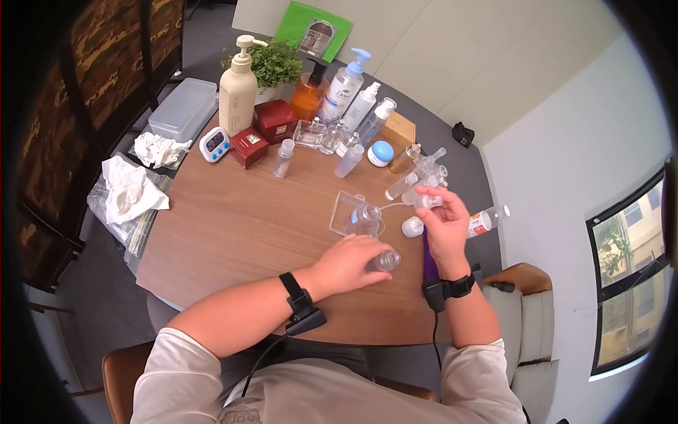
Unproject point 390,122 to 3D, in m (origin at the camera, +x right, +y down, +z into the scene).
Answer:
(0.135, -0.283, 0.644)

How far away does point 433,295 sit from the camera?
0.346m

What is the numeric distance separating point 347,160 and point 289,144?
0.139 m

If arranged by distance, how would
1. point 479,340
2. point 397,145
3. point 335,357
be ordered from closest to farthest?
point 479,340, point 335,357, point 397,145

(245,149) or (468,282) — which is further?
(245,149)

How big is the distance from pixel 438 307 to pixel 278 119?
0.546 m

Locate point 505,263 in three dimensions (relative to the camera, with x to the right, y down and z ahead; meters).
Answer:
(1.736, 0.568, 1.898)

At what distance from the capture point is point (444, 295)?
35.3 cm

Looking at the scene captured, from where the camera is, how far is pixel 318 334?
0.367 metres

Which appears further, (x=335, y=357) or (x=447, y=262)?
(x=335, y=357)

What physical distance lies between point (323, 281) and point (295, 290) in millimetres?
48

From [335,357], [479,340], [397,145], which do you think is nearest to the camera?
[479,340]

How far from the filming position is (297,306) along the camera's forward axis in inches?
11.89

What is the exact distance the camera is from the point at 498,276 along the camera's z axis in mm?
968

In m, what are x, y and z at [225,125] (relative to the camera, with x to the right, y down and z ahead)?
(-0.254, -0.180, 0.374)

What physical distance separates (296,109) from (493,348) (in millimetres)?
665

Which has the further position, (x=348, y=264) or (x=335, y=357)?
(x=335, y=357)

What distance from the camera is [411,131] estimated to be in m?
0.679

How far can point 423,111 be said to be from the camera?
222.3cm

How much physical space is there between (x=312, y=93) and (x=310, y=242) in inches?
12.69

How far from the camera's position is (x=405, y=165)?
587 mm

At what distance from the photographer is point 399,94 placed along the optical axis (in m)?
2.229

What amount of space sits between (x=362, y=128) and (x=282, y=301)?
0.456 meters
